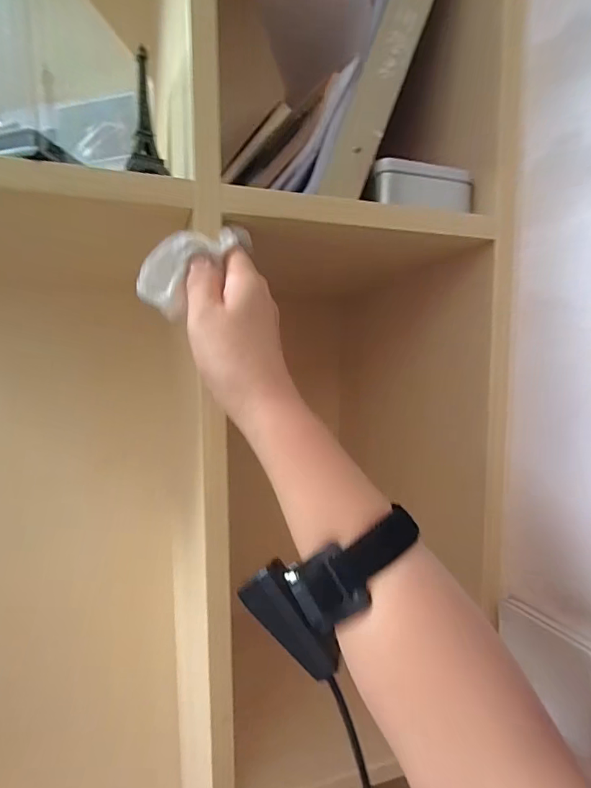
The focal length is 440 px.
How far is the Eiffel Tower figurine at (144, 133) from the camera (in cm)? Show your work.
Edge pixels: (139, 45), (164, 176)
Physical size ≈ 9.2 cm
Size in pixels = √((164 - 139)² + (176 - 45)²) = 133 px
Distance = focal length · physical size / size in pixels = 440 · 9.2 / 133 = 30.4 cm
